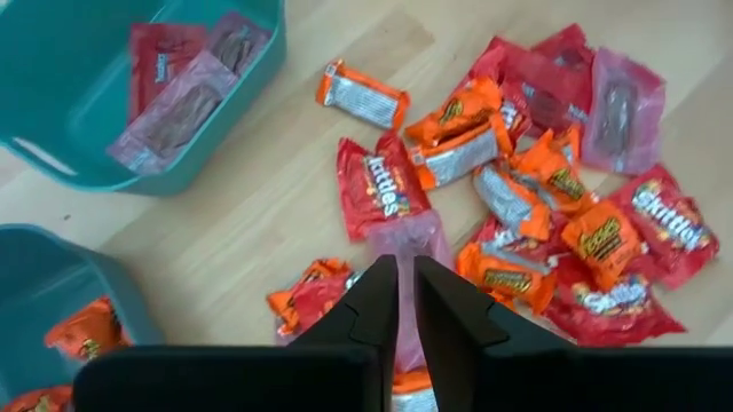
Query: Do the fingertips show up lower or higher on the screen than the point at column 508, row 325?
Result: higher
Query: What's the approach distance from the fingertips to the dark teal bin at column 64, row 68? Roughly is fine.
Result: 8 inches
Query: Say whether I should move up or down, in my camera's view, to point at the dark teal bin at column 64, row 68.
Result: up
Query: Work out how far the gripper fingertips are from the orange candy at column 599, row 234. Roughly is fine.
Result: 9 inches
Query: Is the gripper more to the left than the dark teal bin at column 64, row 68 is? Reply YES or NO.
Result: NO
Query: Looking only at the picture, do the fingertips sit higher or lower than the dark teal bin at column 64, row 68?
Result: lower
